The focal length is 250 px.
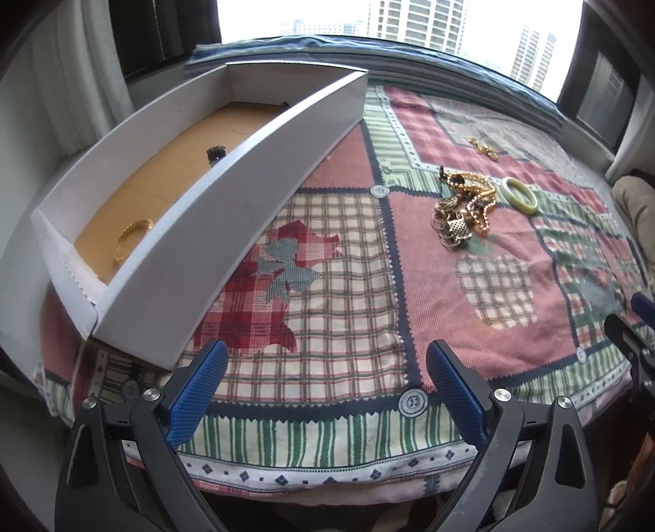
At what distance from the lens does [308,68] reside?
34.1 cm

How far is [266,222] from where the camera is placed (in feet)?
0.838

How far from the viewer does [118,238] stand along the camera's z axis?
0.806ft

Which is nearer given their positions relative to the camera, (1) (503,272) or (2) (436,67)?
(1) (503,272)

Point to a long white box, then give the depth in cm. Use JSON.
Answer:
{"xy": [229, 213], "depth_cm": 18.8}

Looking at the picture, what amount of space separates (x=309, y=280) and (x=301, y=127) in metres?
0.157

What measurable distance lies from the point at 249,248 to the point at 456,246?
21.9 centimetres

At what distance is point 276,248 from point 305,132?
0.130 metres

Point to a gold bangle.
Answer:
(132, 237)

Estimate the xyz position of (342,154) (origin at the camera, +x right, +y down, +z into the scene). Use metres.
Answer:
(0.026, -0.169, 0.336)

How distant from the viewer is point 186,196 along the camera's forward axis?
14.8 centimetres

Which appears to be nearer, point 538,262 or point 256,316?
point 256,316

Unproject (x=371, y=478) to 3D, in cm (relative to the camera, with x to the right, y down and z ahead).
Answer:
(3.2, 14.1, 12.7)

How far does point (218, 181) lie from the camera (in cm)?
15.9

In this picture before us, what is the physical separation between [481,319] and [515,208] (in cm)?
21.8

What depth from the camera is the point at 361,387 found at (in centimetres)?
16.9

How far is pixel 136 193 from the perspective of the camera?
29.4 cm

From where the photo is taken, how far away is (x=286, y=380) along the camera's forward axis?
0.576 ft

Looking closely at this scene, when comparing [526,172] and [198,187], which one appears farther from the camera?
[526,172]
